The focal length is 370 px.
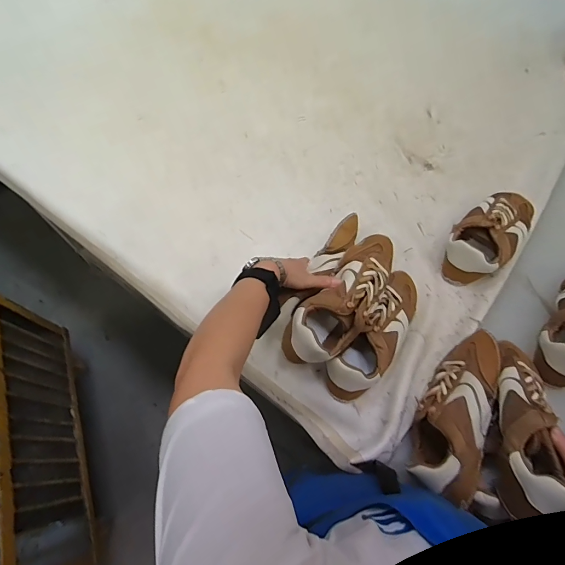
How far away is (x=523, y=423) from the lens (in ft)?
1.505

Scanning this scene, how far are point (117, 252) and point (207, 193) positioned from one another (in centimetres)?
20.8

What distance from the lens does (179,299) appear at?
65.5cm

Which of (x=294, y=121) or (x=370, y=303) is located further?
(x=294, y=121)

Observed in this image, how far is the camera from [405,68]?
915mm

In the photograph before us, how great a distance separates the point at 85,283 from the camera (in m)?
1.563

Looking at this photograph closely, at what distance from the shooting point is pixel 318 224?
0.731 m

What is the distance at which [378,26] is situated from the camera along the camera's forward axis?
0.990 metres

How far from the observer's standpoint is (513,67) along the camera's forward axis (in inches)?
36.85

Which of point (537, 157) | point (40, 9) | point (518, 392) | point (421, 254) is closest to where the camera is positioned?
point (518, 392)

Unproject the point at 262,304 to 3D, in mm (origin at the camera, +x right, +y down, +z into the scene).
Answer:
(-25, 28, 464)

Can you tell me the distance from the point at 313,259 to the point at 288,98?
19.18 inches

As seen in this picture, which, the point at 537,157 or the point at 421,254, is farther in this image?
the point at 537,157

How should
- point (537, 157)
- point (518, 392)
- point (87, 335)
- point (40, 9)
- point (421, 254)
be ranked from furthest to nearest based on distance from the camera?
point (87, 335) → point (40, 9) → point (537, 157) → point (421, 254) → point (518, 392)

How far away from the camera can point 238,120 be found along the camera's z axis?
86.6 centimetres

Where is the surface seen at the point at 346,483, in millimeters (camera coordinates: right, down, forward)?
(88, 274, 509)

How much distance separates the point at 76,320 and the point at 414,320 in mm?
1359

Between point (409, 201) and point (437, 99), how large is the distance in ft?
0.991

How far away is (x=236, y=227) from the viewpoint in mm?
729

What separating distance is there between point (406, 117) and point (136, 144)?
607 millimetres

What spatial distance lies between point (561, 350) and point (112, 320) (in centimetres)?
144.7

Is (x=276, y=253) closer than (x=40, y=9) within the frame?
Yes

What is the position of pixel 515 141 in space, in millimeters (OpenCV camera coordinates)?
(507, -307, 813)
